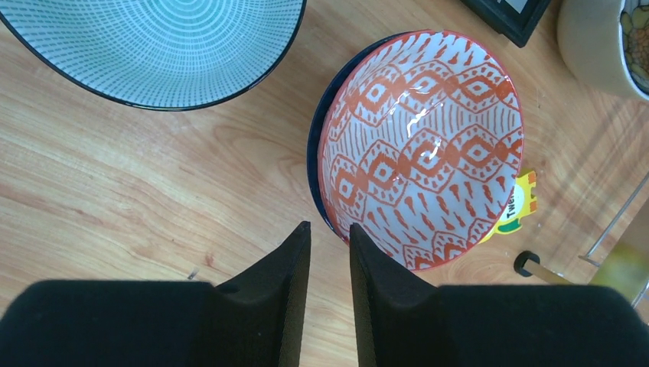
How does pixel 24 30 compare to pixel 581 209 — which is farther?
pixel 581 209

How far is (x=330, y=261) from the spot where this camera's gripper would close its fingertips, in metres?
0.098

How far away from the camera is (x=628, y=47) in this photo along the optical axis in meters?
0.183

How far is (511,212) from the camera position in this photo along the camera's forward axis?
10.02 inches

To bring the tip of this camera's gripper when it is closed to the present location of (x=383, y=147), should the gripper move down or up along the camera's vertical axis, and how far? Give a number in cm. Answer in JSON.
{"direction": "up", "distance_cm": 4.2}

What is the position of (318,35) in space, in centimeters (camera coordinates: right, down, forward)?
(-0.7, -9.0, 19.5)

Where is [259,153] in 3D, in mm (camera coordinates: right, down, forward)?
(-44, -21, 204)

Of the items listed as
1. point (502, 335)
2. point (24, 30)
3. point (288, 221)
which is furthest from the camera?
point (288, 221)

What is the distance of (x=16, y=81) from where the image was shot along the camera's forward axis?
16.0 centimetres

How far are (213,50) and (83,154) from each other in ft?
0.301

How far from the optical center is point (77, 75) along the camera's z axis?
0.394ft

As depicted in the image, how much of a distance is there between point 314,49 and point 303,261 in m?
0.141

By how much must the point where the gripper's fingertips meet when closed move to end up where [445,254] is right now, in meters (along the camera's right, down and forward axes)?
(0.064, 0.019, 0.034)

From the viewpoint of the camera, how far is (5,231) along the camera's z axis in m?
0.176

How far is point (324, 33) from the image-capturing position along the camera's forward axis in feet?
0.642

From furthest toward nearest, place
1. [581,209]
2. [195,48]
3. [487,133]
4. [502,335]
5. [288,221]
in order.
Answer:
[581,209]
[288,221]
[487,133]
[195,48]
[502,335]

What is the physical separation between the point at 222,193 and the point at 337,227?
3.45 inches

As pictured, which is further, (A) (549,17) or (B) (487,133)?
(A) (549,17)

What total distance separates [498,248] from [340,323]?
0.494 feet

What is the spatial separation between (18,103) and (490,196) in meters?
0.253

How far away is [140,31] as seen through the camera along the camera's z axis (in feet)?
0.508

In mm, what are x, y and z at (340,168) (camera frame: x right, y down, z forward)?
(6, -10, 187)

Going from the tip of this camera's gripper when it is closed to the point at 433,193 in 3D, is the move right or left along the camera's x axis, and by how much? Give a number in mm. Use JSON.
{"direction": "right", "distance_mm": 65}

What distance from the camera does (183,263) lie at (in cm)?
20.9

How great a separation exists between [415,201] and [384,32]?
108 mm

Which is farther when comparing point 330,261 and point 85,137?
point 330,261

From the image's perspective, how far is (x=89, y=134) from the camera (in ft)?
0.575
